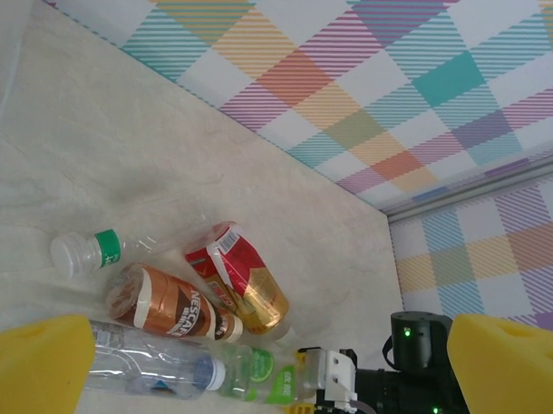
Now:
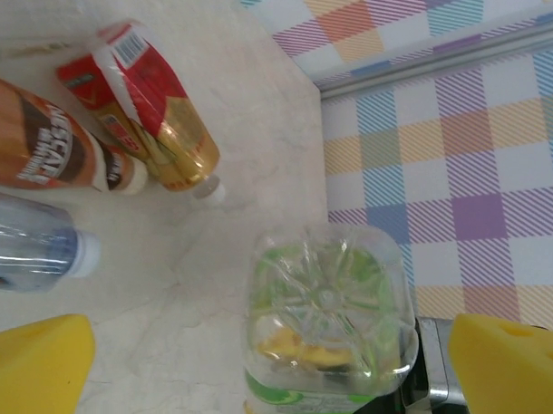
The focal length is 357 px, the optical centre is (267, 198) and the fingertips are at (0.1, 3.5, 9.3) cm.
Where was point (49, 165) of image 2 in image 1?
[183, 328]
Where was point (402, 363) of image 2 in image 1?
out of view
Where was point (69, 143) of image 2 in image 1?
[197, 315]
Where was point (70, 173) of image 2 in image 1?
[194, 331]
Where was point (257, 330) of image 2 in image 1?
out of view
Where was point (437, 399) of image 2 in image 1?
out of view
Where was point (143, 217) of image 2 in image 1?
[238, 356]
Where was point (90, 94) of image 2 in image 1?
[203, 269]
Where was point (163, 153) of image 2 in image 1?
[247, 307]
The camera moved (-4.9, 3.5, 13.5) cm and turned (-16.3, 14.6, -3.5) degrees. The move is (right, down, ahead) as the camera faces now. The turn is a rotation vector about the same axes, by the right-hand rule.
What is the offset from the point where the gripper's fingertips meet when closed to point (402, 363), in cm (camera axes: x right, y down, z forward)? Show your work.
Same point in image 1: out of view, so can't triangulate
Depth: about 12.5 cm
Right of the camera = (x - centre x) * depth / focal length = (402 - 267) * 12.5 / 357 = 4.7 cm
Down from the camera = (y - centre y) * depth / focal length = (363 - 198) * 12.5 / 357 = 5.8 cm
Offset = (right, down, depth) - fingertips = (4.7, 5.8, 12.5) - (0.1, 3.5, 9.3) = (4.6, 2.3, 3.2) cm
Between the fingers? no
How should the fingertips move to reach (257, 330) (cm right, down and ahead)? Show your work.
Same point in image 1: out of view, so can't triangulate
Depth: about 12.8 cm
Right of the camera = (x - centre x) * depth / focal length = (257 - 267) * 12.8 / 357 = -0.4 cm
Down from the camera = (y - centre y) * depth / focal length = (330 - 198) * 12.8 / 357 = 4.7 cm
Offset = (right, down, depth) - fingertips = (-0.4, 4.7, 12.8) - (0.1, 3.5, 9.3) = (-0.5, 1.2, 3.5) cm
Between the fingers? no
